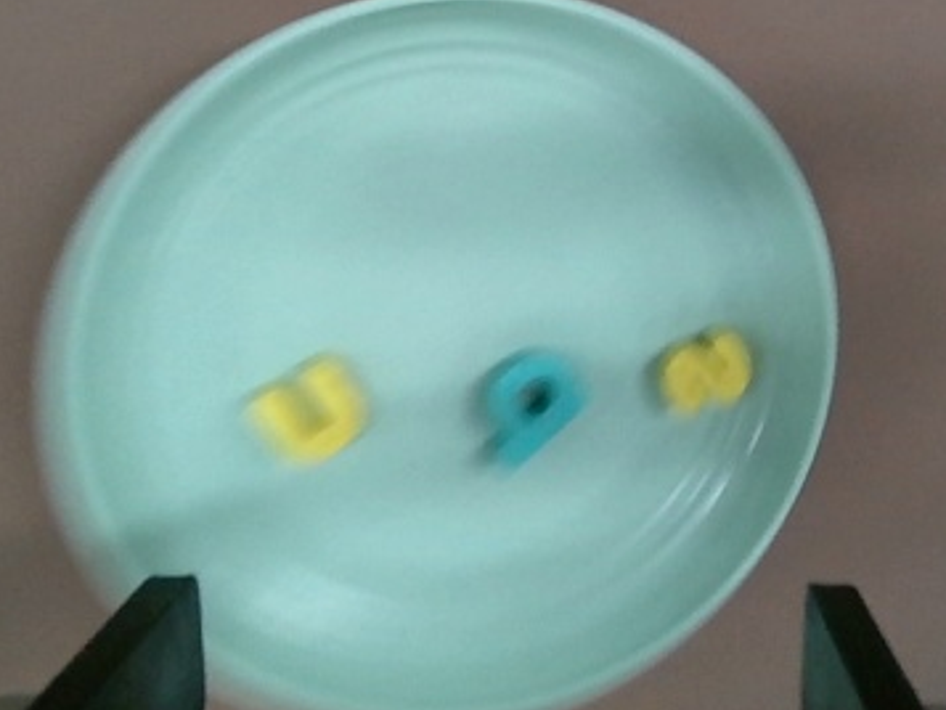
The forward distance from the fingertips along the gripper's pointing direction to the green plate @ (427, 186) is 111 millimetres.
Relative to the gripper, the green plate is on the left.
